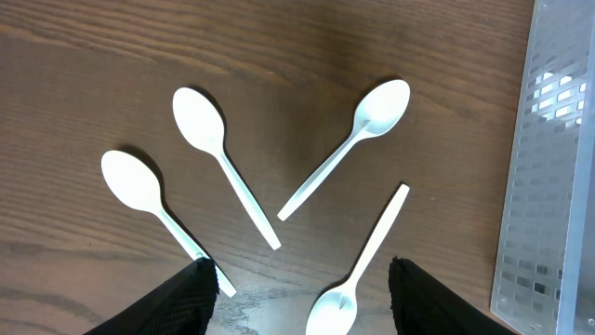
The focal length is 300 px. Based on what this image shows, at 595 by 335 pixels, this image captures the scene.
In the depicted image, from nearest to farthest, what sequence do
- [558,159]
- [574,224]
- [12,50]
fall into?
[574,224], [558,159], [12,50]

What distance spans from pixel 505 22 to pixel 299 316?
0.348 metres

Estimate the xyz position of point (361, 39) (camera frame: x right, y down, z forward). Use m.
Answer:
(0.060, -0.126, 0.296)

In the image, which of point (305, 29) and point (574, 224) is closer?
point (574, 224)

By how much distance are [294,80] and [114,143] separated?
0.180 m

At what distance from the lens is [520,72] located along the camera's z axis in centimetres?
29.5

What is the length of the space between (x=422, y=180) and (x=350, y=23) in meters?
0.168

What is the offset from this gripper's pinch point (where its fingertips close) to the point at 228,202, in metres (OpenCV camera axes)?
(-0.065, -0.002, 0.183)

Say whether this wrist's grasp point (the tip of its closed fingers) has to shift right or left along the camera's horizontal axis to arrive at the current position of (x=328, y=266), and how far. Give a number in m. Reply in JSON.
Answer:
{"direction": "right", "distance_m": 0.027}

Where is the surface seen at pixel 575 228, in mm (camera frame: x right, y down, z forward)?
(187, 41, 203)

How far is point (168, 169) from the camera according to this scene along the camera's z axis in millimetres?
281

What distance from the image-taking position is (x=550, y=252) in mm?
215

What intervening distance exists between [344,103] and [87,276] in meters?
0.284

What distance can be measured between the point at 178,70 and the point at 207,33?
47mm

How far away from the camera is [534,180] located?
252 millimetres

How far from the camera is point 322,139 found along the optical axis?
0.285 meters

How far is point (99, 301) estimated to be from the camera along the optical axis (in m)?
0.267

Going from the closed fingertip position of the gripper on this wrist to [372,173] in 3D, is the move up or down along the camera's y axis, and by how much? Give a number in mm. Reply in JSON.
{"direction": "up", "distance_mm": 28}

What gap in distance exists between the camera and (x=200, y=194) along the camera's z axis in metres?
0.278

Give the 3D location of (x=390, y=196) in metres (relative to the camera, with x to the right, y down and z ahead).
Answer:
(0.083, 0.027, 0.280)

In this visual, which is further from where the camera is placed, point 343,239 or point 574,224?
point 343,239

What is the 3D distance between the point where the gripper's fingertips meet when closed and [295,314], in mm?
198

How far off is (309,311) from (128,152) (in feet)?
0.727

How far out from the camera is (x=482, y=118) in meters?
0.289

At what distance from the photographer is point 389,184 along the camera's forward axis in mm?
281

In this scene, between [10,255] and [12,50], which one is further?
[12,50]

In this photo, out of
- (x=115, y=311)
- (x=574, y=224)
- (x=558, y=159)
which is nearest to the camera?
(x=574, y=224)
